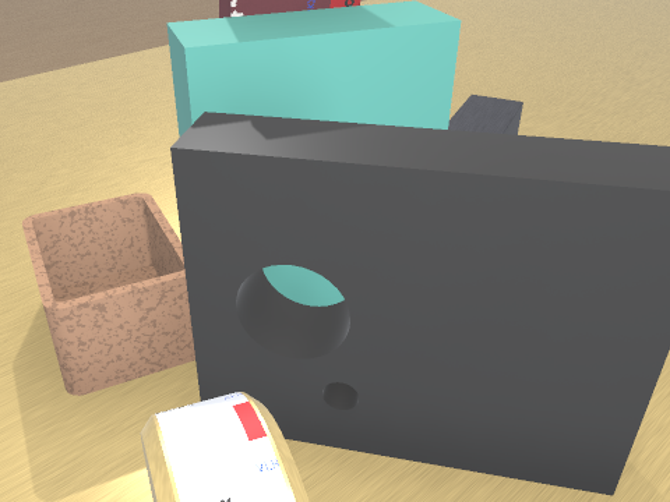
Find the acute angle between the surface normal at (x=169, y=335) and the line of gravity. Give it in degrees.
90
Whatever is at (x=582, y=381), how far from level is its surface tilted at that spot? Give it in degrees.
90
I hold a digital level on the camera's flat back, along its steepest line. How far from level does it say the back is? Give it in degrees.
58
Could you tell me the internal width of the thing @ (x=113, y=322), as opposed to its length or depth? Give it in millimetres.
58
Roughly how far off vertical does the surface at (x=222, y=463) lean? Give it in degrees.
82
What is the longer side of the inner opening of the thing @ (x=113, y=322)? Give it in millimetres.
80
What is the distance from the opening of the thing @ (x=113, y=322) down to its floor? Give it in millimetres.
45
